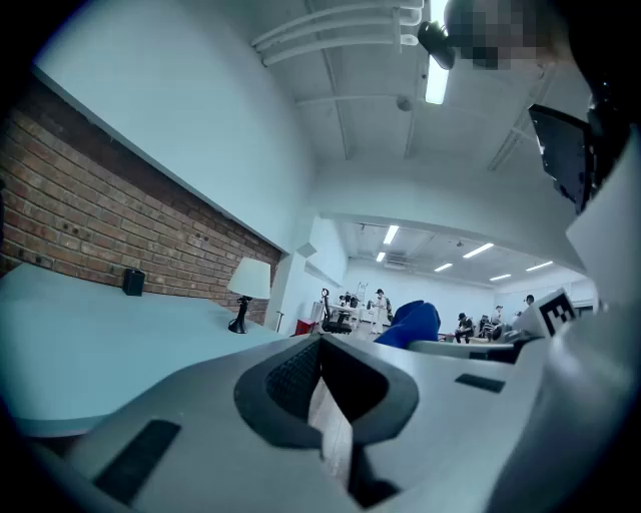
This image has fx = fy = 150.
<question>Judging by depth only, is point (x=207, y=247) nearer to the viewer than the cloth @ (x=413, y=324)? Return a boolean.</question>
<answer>False</answer>
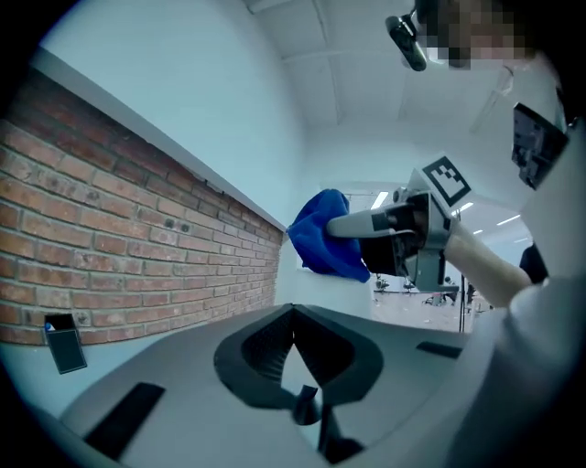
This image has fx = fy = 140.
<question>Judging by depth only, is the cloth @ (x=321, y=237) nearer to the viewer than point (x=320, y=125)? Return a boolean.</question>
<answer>True</answer>
